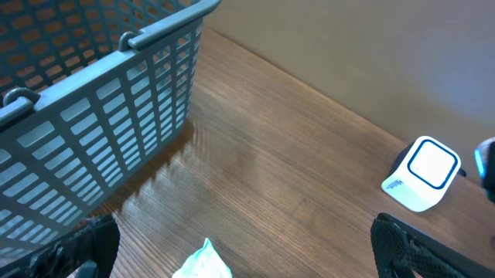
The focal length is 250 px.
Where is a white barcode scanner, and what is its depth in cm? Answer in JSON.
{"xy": [427, 164], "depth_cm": 47.4}
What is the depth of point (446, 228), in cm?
49.0
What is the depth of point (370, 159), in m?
0.555
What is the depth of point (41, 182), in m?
0.244
